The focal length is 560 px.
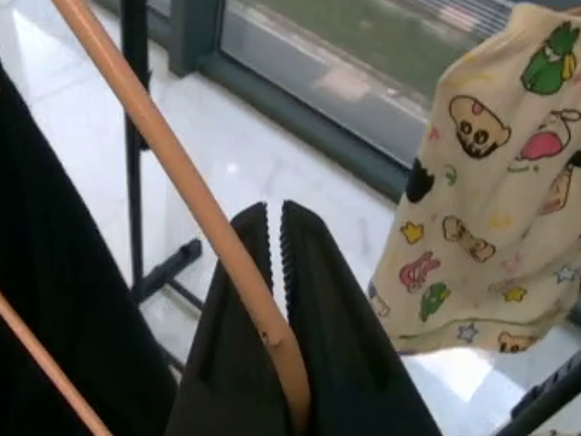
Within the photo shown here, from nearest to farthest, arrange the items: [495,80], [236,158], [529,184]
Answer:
[495,80], [529,184], [236,158]

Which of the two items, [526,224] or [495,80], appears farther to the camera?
[526,224]

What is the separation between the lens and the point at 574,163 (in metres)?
0.454

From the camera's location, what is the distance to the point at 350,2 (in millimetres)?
1483

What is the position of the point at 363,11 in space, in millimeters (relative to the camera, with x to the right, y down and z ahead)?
(181, -526, 1469)

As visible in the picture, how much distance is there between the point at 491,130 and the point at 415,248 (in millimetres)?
139

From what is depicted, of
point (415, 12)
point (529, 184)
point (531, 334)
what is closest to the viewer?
point (529, 184)

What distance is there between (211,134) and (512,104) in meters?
1.328

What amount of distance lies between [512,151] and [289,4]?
1.306 m

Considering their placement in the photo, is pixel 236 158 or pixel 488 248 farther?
pixel 236 158

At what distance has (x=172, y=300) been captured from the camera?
127.0 cm

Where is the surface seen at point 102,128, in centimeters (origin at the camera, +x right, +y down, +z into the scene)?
(-55.0, -26.1, 159.4)

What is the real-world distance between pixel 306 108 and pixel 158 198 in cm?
56.0

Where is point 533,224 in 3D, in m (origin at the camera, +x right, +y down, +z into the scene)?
(0.202, 0.005, 0.497)

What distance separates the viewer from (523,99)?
406mm

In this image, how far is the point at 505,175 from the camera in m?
0.450

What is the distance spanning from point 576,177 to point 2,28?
6.311 feet

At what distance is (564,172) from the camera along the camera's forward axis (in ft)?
1.502

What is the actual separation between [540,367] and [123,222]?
1.042 m

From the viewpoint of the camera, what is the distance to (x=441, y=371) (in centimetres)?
127.7

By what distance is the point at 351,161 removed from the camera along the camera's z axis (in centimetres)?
162.9

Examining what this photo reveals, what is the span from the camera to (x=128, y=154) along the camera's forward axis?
0.938 metres

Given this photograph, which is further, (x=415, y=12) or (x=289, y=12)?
(x=289, y=12)
